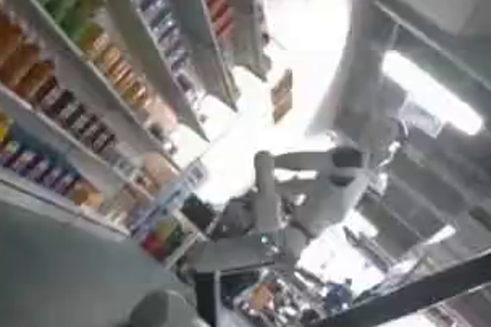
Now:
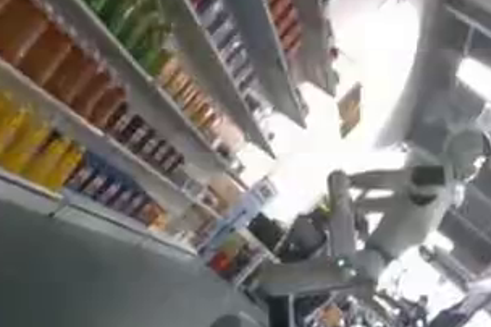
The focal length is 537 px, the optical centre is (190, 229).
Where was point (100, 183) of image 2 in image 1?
[29, 159]
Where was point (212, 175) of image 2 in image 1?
[145, 155]
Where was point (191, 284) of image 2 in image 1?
[122, 263]
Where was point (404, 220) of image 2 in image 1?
[325, 201]
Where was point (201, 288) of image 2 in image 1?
[131, 268]
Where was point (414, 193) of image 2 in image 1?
[335, 175]
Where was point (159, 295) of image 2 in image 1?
[87, 273]
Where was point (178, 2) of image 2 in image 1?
out of view
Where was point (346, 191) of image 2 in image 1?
[271, 171]
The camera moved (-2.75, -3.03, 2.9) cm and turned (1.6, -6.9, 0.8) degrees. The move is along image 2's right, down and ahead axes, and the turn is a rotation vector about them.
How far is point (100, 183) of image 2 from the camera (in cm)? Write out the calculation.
Match in image 1: (29, 159)
Lens distortion: small
Without the rotation = (29, 159) rotated by (-1.6, 6.9, -0.8) degrees = (97, 178)
Disparity in y = 178 - 183 = -5 px, too small to triangulate
Estimated depth ≈ 288.8 cm
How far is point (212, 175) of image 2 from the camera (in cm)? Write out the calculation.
Match in image 1: (145, 155)
Lens distortion: small
Without the rotation = (145, 155) rotated by (-1.6, 6.9, -0.8) degrees = (209, 171)
Disparity in y = 171 - 175 = -4 px, too small to triangulate
Estimated depth ≈ 426.6 cm
